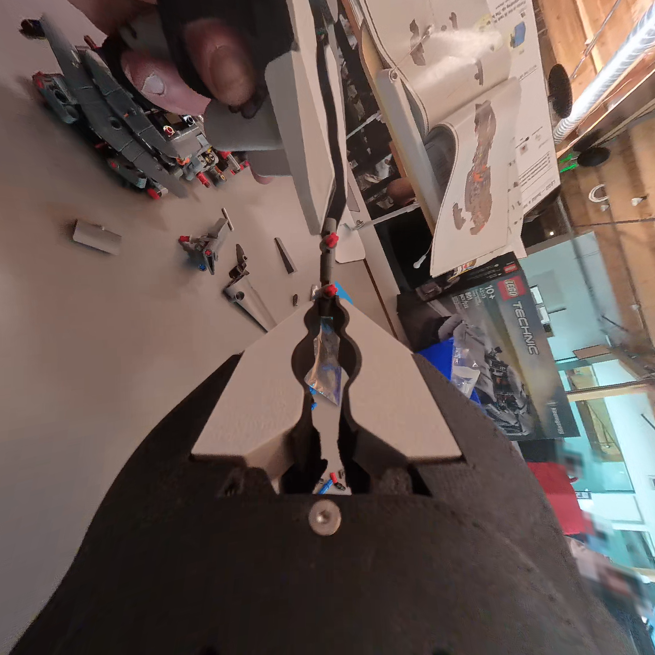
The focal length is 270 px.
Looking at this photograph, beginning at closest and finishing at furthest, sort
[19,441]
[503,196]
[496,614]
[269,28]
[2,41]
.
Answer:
[496,614], [269,28], [19,441], [2,41], [503,196]

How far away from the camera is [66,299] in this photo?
0.159 m

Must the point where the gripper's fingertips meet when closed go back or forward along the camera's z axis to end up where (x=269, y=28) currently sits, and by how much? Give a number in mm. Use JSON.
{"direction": "back", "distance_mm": 52}

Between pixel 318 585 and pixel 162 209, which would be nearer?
pixel 318 585

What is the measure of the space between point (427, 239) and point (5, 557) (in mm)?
1469

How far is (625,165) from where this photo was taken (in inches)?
182.16

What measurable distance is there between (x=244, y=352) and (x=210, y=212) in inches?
9.06

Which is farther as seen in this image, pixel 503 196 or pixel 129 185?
pixel 503 196

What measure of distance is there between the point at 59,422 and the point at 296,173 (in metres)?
0.172

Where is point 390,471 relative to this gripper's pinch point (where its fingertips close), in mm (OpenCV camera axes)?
(13, 46, -92)

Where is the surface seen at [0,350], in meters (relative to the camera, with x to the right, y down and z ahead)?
(-0.158, 0.011, 0.132)

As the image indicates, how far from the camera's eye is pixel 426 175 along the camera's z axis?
1.317 ft

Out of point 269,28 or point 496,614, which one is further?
point 269,28

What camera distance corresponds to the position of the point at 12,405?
0.130 m

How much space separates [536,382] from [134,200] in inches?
28.60

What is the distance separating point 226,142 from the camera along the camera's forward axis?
0.131 meters

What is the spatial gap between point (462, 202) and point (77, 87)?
1.497 ft

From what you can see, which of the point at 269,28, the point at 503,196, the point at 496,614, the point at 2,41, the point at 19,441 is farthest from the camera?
the point at 503,196

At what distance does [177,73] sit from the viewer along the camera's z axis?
0.137 metres

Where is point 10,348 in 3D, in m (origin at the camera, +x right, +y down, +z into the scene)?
(-0.156, 0.010, 0.135)

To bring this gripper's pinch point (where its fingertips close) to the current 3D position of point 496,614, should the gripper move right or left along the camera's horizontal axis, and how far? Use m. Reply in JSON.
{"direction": "right", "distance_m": 0.024}

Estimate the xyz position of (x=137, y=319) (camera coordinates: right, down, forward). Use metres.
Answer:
(-0.129, -0.005, 0.186)

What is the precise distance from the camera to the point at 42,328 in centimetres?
14.7

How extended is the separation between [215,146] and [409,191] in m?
1.469

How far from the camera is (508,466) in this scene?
62mm

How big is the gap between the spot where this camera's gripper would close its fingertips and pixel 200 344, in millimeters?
125

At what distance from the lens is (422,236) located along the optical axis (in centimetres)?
134.8
